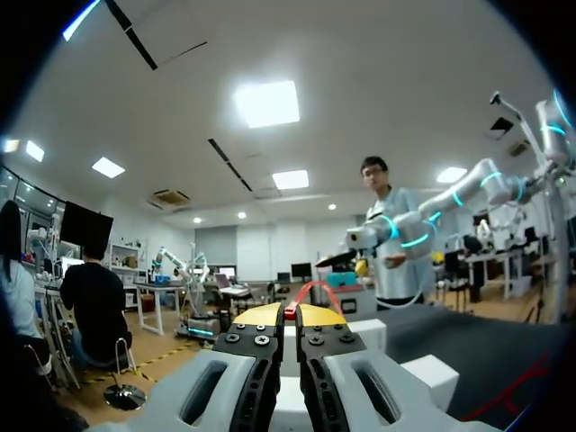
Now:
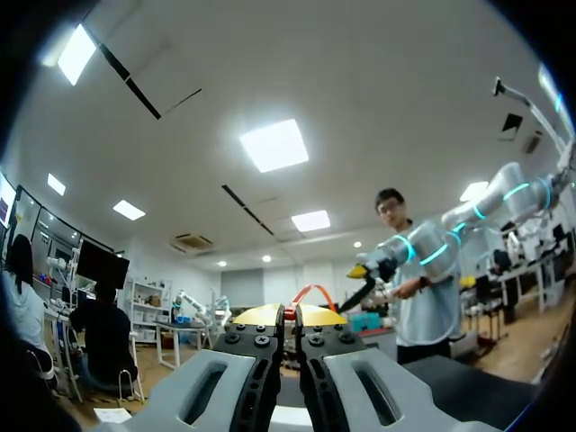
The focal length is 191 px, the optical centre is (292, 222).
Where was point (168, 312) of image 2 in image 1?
[145, 273]
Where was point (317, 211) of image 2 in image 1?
[298, 171]
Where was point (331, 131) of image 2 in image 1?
[326, 97]
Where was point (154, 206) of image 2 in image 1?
[134, 162]
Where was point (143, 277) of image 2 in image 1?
[120, 238]
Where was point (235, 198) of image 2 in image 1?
[219, 152]
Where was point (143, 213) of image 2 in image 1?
[123, 170]
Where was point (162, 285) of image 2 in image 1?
[138, 245]
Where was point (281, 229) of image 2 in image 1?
[260, 185]
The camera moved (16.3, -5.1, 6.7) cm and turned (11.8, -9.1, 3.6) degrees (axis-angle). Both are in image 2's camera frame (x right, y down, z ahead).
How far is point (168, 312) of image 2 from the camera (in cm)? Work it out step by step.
Same point in image 1: (145, 273)
Lens distortion: too large to triangulate
Depth: about 373.1 cm
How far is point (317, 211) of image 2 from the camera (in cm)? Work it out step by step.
Same point in image 1: (298, 171)
Lens distortion: small
Corrected for the turn = (298, 171) rotated by (-11.8, 9.1, -3.6) degrees = (326, 210)
Parallax in x = 326 - 317 = 9 px, too small to triangulate
Depth: about 315.4 cm
